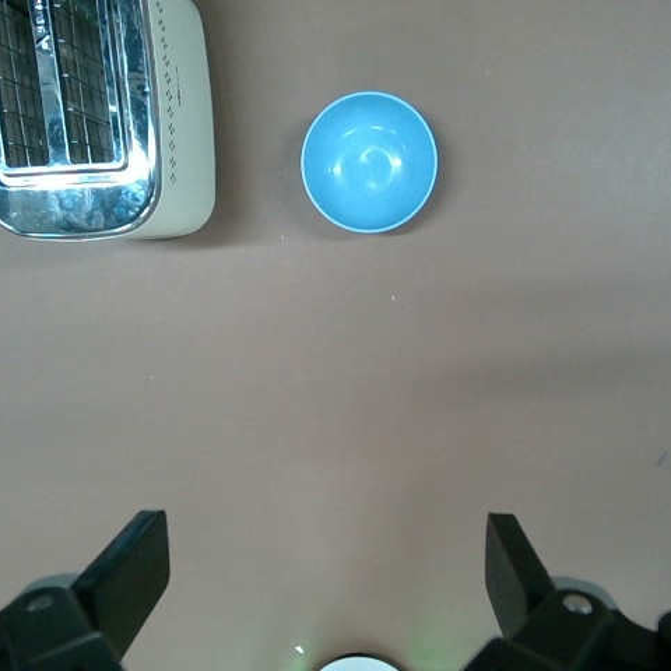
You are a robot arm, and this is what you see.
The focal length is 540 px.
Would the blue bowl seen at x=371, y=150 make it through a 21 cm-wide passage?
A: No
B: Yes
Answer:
B
